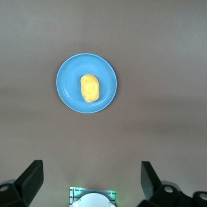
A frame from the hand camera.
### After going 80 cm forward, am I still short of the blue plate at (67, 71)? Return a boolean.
False

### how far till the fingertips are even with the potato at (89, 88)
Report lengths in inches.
14.7 in

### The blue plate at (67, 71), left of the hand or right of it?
Left

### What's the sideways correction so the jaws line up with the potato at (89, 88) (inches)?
1.3 in to the left

